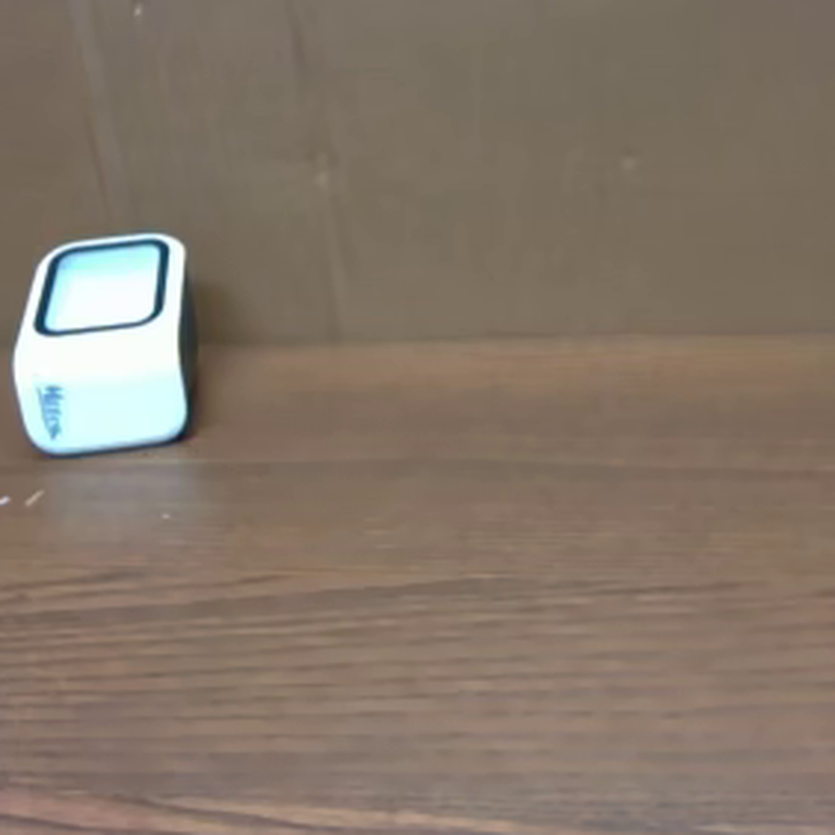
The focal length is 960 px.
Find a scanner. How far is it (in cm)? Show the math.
Location: (108, 339)
Edge pixels: (14, 351), (191, 338)
Apparent size = sqrt((191 - 14)^2 + (351 - 338)^2) = 177 px
Real size: about 9.4 cm
Distance from the camera = focal length * real size / apparent size = 960 * 9.4 / 177 = 51.0 cm
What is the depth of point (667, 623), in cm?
37.5
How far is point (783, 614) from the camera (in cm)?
37.6
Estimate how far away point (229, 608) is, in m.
0.405
